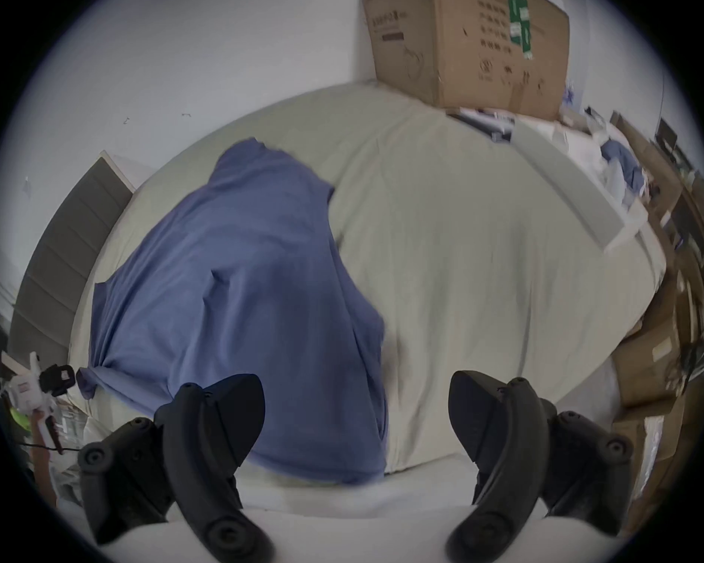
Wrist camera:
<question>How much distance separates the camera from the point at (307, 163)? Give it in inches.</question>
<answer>12.8 in</answer>
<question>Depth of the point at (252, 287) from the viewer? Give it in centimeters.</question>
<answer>23.8 cm</answer>
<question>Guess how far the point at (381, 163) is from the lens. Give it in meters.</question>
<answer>0.293 m</answer>
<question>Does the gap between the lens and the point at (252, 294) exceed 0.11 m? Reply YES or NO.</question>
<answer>YES</answer>
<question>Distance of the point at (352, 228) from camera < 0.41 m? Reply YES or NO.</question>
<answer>YES</answer>
